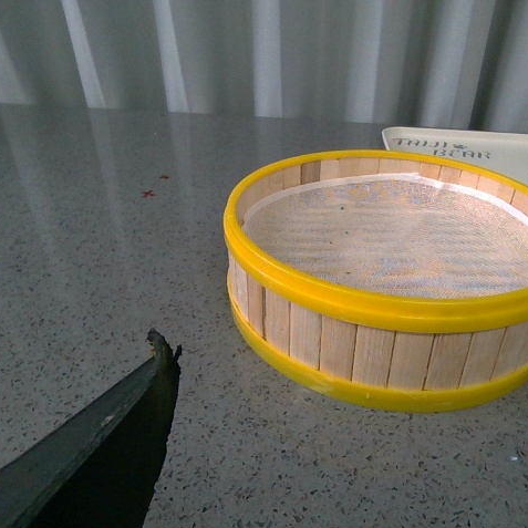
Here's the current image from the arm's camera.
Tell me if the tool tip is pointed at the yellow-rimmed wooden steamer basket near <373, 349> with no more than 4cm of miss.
Nope.
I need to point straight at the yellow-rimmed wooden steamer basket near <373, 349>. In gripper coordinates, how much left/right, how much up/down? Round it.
Right 0.02m, then down 0.06m.
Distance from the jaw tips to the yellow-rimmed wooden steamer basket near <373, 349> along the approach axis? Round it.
0.08m.
